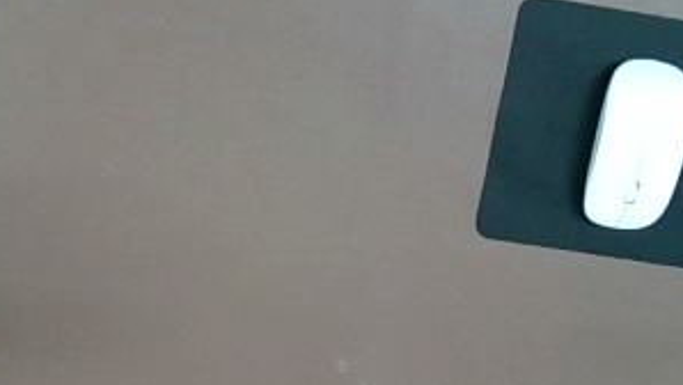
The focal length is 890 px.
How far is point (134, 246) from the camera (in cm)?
60.2
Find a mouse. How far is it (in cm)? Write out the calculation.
Location: (645, 127)
Opposite edges: (620, 228), (661, 64)
Size in pixels = sqrt((661 - 620)^2 + (228 - 64)^2) = 169 px
Physical size: about 10.9 cm
Depth = focal length * physical size / size in pixels = 890 * 10.9 / 169 = 57.4 cm
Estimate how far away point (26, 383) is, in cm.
62.0
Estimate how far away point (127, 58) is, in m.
0.578
